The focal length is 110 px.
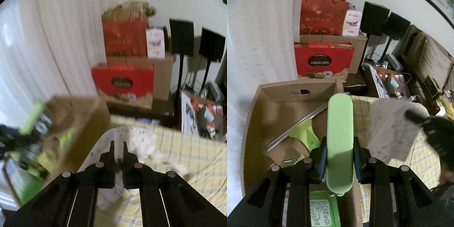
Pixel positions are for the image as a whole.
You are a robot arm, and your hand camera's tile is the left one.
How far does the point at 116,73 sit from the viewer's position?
49.8cm

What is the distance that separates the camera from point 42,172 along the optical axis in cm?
22.2

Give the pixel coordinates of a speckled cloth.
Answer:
(106,139)

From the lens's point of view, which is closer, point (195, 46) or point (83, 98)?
point (83, 98)

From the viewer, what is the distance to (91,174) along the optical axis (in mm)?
65

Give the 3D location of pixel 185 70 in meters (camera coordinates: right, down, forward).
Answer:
(0.621, -0.377, 0.717)

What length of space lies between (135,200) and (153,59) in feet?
1.836

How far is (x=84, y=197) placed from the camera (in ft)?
0.147

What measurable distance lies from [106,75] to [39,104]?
43.6 centimetres

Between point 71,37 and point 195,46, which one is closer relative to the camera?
point 71,37

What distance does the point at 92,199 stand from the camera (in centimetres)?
4.4

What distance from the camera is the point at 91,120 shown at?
24.1 centimetres

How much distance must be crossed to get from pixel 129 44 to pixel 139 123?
1.337ft

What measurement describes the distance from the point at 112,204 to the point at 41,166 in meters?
0.222

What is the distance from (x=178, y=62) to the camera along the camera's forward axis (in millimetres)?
703

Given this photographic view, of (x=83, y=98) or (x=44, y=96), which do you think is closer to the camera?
(x=83, y=98)

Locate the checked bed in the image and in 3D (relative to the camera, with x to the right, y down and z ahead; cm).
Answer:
[199, 157], at (21.8, 11.2, 19.2)

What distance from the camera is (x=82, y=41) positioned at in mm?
337

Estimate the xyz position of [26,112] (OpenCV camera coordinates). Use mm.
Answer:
(-362, -5, 335)
